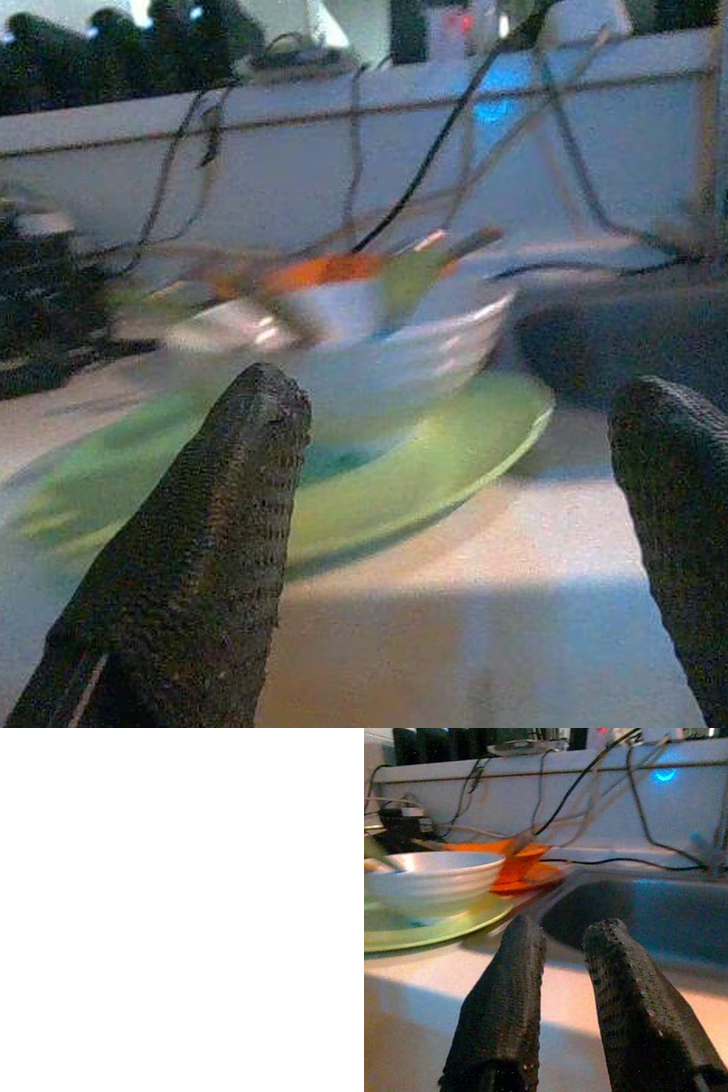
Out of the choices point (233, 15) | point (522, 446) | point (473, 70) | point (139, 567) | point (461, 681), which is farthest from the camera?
point (233, 15)

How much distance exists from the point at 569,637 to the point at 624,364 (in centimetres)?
43.9

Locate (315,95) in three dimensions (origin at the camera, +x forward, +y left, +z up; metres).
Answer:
(0.634, 0.047, 0.270)

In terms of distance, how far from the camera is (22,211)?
0.73 m

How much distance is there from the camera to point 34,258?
0.64 m

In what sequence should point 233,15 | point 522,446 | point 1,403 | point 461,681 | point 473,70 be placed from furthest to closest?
1. point 233,15
2. point 473,70
3. point 1,403
4. point 522,446
5. point 461,681

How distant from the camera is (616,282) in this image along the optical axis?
61.2cm

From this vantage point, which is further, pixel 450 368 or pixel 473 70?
pixel 473 70

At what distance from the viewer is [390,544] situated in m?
0.22

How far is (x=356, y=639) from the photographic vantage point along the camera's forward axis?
0.660 ft

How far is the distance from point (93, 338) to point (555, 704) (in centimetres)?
51.4

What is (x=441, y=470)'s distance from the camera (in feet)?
0.83

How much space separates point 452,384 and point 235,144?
505 mm

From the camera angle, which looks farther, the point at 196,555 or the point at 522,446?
the point at 522,446

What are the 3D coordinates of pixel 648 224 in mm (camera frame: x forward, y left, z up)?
(630, -295, 145)

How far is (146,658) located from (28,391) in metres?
0.48

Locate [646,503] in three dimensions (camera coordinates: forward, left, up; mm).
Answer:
(87, -41, -20)

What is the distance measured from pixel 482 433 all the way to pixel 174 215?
0.54m

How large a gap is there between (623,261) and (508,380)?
1.302 feet

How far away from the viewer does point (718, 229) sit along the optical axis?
0.56 meters

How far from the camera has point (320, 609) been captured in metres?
0.21

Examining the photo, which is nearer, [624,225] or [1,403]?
[1,403]

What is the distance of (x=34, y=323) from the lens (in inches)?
21.01
